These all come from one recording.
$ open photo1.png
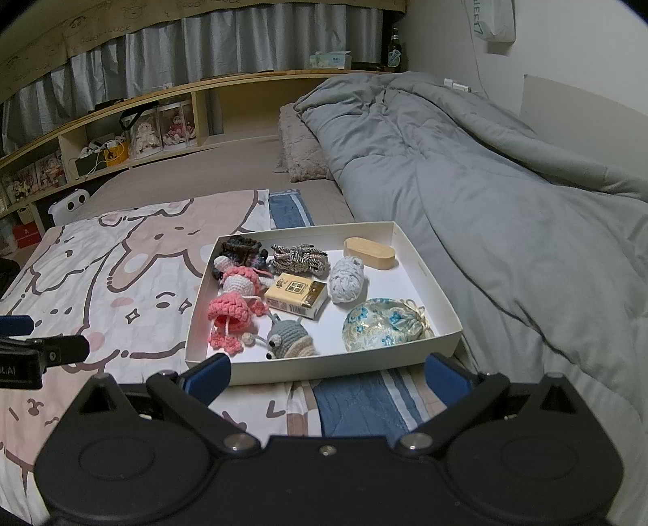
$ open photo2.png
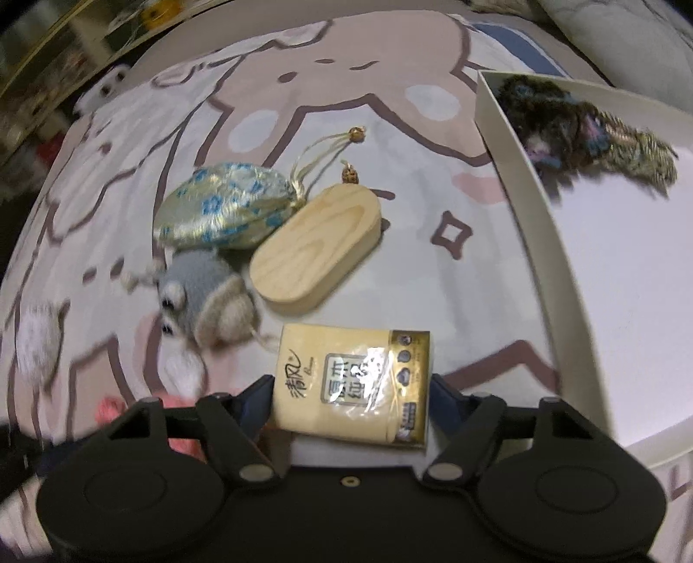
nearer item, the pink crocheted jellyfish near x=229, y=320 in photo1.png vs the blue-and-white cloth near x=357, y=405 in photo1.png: blue-and-white cloth
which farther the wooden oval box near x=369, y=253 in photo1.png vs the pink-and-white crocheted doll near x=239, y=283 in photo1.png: wooden oval box
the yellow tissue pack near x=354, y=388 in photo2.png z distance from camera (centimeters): 12.7
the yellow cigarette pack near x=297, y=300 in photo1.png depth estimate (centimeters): 39.9
